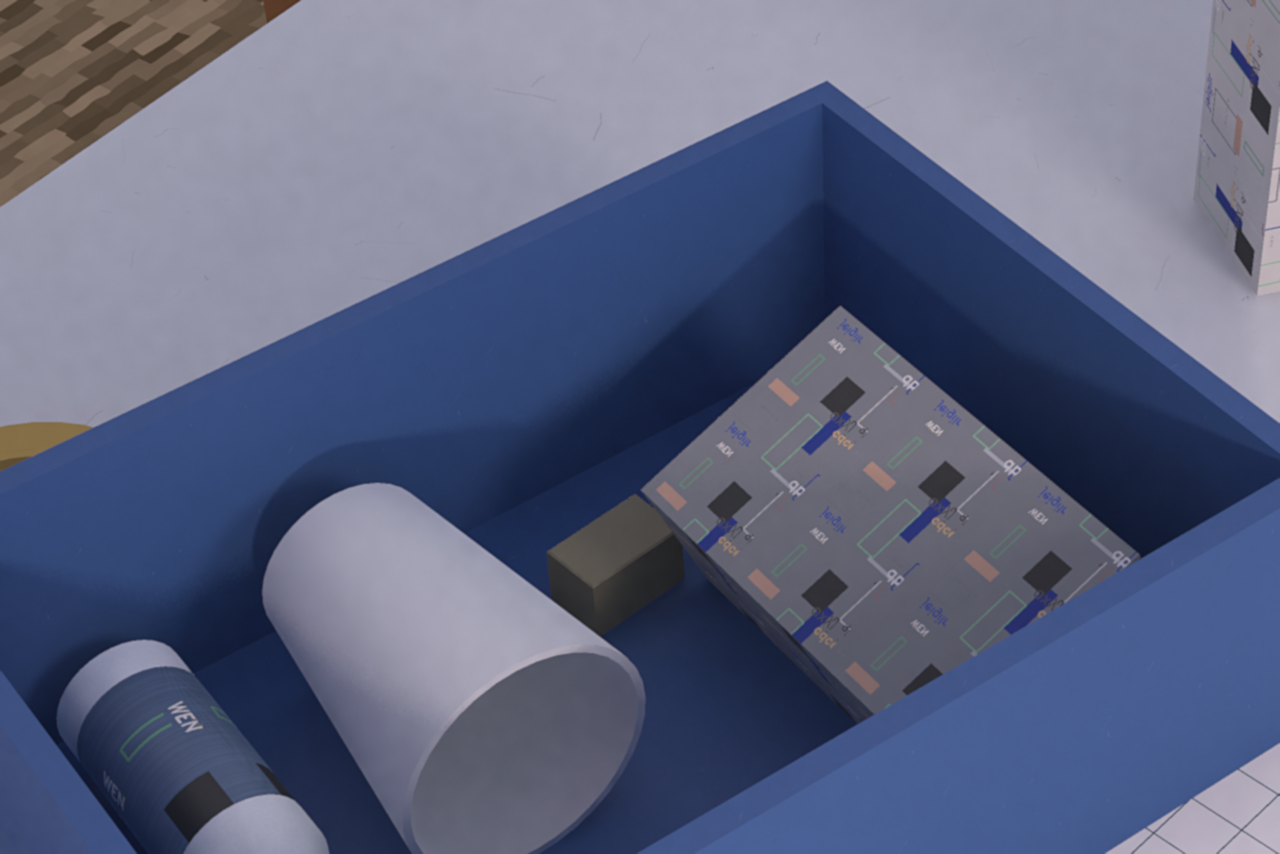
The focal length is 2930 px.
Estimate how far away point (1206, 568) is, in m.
0.887
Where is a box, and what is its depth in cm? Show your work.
Position in the image: (875, 521)
Edges: (774, 643), (984, 427)
Span in pixels = √((984 - 774)² + (643 - 427)²) = 301 px
Physical span ≈ 10.4 cm
Distance from the camera = focal length × physical span / span in pixels = 2930 × 10.4 / 301 = 101.2 cm
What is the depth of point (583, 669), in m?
0.962
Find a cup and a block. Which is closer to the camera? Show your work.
Cup: pixel (429, 651), depth ≈ 91.0 cm
Block: pixel (615, 565), depth ≈ 101.6 cm
Depths: 91.0 < 101.6
Closer to the camera: cup
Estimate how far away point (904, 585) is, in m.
0.937
